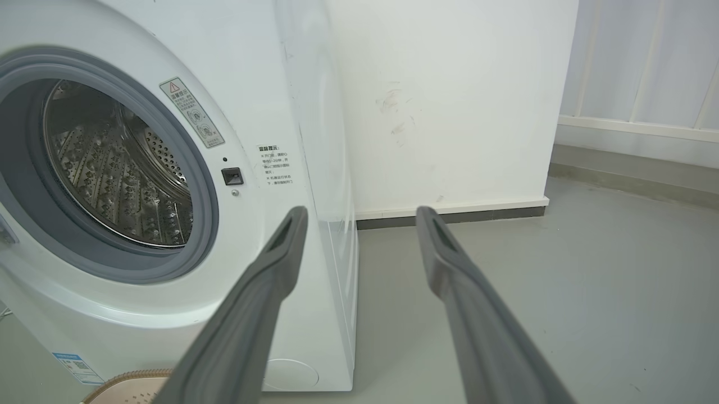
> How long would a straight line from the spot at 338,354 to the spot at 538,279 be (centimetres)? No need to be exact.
61 centimetres
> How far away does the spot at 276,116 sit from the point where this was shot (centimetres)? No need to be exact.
29 centimetres
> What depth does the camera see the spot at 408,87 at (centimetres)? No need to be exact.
85 centimetres
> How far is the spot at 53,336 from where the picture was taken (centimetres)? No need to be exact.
50 centimetres
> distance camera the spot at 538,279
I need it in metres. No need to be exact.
0.76 metres
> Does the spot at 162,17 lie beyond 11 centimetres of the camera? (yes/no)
yes
